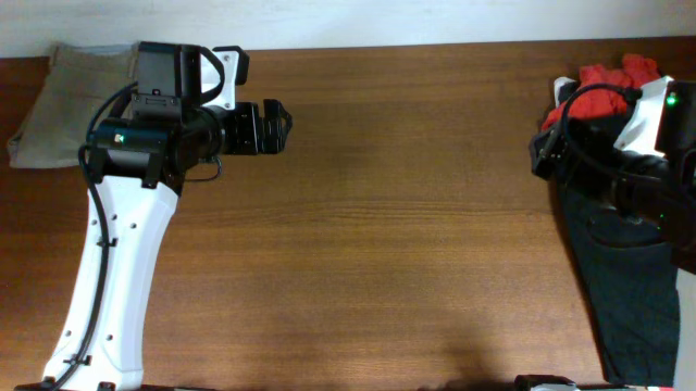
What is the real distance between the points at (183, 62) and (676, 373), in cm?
51.9
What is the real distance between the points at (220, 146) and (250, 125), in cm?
4.6
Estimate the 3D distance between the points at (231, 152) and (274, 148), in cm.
5.4
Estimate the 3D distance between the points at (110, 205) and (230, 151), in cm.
20.9
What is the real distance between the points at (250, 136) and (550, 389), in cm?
51.0
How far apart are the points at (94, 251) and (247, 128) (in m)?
0.24
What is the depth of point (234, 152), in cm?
61.6
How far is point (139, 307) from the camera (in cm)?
43.0
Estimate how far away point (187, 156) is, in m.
0.48
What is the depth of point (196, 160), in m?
0.50
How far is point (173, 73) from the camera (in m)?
0.48
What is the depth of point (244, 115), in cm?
59.9
